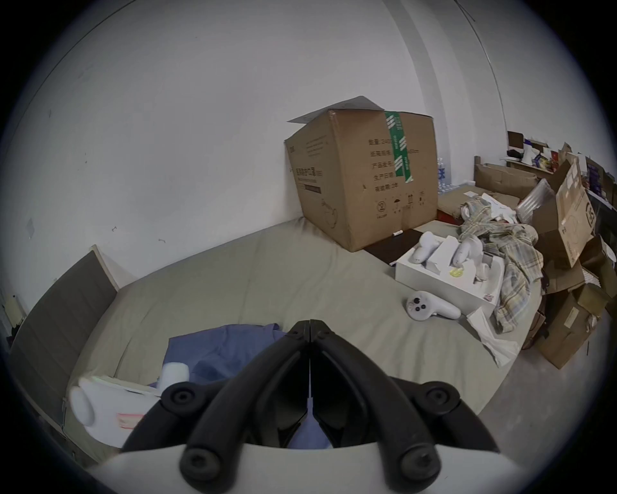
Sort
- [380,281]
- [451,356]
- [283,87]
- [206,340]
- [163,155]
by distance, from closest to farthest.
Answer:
1. [451,356]
2. [206,340]
3. [380,281]
4. [163,155]
5. [283,87]

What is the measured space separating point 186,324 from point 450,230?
1.050 metres

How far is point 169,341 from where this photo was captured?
39.9cm

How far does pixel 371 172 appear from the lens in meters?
0.560

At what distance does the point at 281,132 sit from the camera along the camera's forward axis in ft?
3.055

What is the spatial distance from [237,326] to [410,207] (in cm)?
75.6

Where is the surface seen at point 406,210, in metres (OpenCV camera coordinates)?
(0.404, -0.150, 0.674)

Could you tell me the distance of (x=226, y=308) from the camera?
1.663ft

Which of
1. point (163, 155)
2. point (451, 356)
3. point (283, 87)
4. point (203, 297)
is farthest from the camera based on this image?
point (283, 87)

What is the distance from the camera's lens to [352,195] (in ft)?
1.888

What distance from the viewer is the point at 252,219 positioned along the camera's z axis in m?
1.070

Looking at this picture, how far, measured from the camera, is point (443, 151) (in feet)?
4.207

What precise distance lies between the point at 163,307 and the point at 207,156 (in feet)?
2.638

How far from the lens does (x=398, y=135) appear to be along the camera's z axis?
0.535m

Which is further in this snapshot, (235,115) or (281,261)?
(235,115)

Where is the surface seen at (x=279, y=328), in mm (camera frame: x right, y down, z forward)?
(-70, 196, 409)

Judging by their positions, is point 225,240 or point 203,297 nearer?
point 203,297

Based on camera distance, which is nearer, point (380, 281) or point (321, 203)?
point (380, 281)

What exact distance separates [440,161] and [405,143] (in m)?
1.098

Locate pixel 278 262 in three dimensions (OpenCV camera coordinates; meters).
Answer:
(-0.116, 0.058, 0.698)

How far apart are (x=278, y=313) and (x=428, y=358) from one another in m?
0.370

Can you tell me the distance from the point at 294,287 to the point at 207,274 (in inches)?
17.74

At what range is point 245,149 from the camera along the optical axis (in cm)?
90.4
